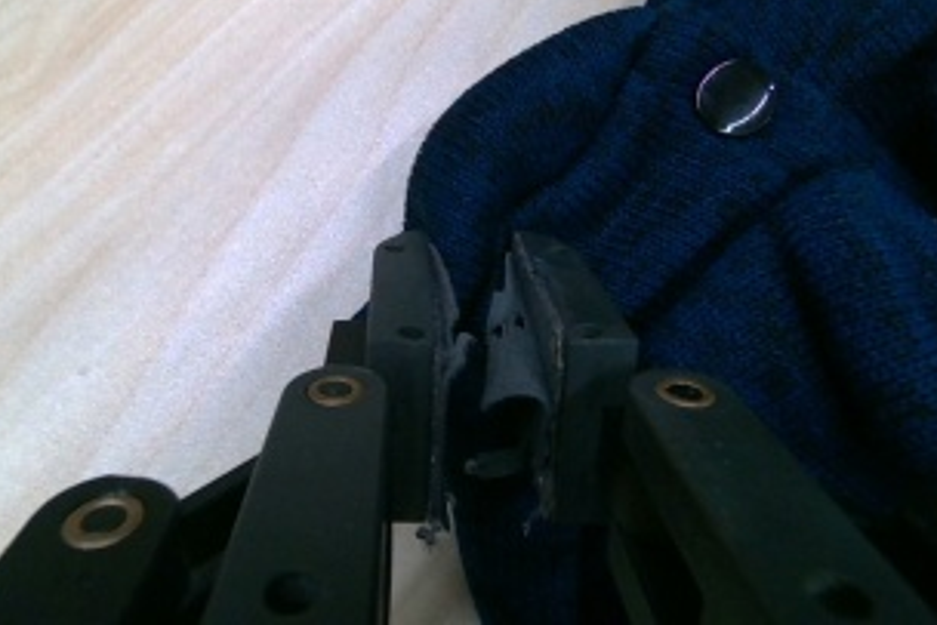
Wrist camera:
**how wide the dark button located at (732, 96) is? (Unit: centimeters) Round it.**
1 centimeter

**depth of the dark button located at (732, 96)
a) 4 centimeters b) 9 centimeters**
b)

